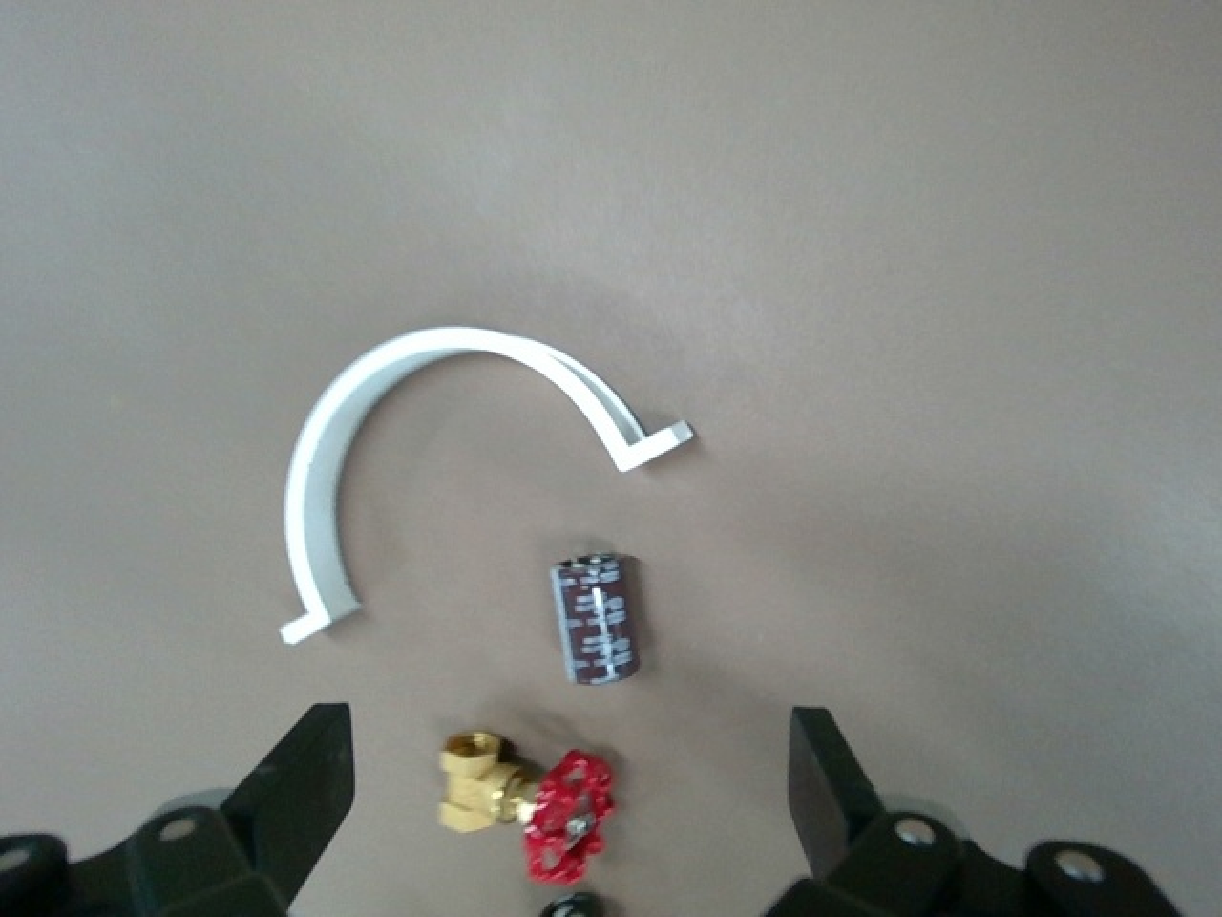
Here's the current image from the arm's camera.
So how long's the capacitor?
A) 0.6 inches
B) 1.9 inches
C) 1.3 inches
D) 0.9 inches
B
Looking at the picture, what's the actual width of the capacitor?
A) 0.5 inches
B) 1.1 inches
B
